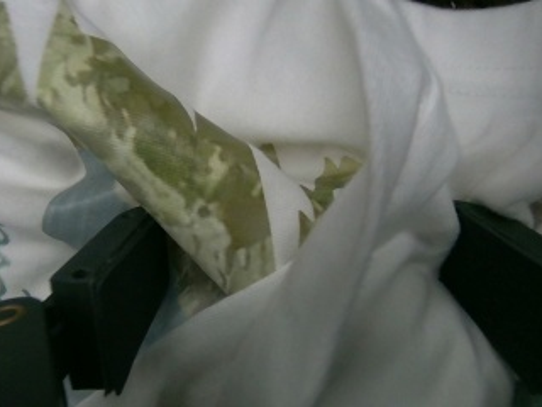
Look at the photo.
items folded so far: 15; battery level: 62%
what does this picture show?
it shows a close-up of bunched-up white fabric with a printed design, between two dark gripper fingers.
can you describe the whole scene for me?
a crumpled white piece of fabric fills most of the view, with a mottled green and tan printed pattern on part of it and some blue-grey print on the left. dark gripper fingers reach in from the left and right sides. a small dark patch shows at the top right edge.
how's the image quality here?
it's a bit soft and grainy, with dim lighting.
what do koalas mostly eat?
they mostly eat eucalyptus leaves.
what is distance of point [221, 245] to the camera
Give it in centimeters.
8.5 cm
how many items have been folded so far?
15 items have been folded so far.
How much farther than point [417, 245] is point [168, 73] from the camera? Give it in centimeters.
2.6 cm
From the camera's point of view, is point [95, 60] more than 20 cm away?
nope
What is the depth value of the white printed garment at pixel [381, 280]? Give it in centimeters.
8.4 cm
